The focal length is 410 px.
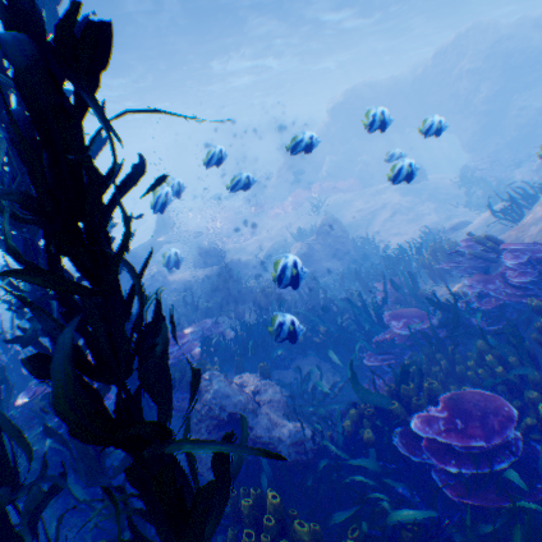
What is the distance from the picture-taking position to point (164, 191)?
7209mm

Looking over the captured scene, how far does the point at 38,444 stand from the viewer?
5083 millimetres

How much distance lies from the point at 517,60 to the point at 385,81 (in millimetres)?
7645

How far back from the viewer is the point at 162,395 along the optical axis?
2219 mm

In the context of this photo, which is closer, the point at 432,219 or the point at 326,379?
the point at 326,379

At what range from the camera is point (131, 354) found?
219 centimetres

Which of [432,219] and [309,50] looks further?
[309,50]

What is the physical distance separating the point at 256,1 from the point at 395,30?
15.6 meters

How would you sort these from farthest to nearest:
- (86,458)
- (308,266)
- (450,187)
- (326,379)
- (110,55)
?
(450,187), (308,266), (326,379), (86,458), (110,55)

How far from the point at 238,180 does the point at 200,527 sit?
257 inches

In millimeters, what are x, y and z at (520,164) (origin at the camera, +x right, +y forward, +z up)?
(11761, 19412, 5086)

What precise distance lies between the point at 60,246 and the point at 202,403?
4.45 metres

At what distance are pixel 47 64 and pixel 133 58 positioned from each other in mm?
26941

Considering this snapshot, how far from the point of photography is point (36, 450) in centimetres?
553

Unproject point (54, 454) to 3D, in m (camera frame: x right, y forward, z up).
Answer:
(-2.91, 5.53, -2.44)

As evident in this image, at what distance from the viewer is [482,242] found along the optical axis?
27.6ft

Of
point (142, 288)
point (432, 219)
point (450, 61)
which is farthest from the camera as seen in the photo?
point (450, 61)

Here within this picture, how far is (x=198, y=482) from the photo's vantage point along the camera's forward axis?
99.6 inches

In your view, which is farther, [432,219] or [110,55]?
[432,219]

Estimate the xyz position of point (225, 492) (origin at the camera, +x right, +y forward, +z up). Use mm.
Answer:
(-276, 2511, -1318)

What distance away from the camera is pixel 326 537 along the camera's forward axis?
4769 mm

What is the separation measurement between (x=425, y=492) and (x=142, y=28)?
75.9 ft

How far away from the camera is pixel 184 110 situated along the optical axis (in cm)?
4369
